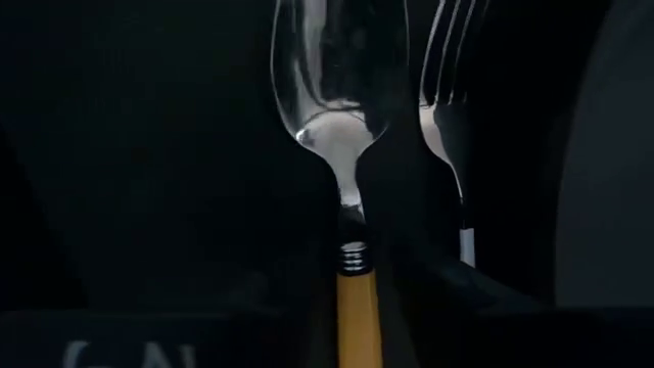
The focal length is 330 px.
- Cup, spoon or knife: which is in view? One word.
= Spoon
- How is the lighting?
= The scene is dim, with much of it in deep shadow.
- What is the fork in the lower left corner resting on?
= The fork is at the upper right, not the lower left, and the surface around it is very dark.
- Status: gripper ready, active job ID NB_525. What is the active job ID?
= The active job ID is NB_525.
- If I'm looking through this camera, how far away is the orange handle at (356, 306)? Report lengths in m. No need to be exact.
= 0.10
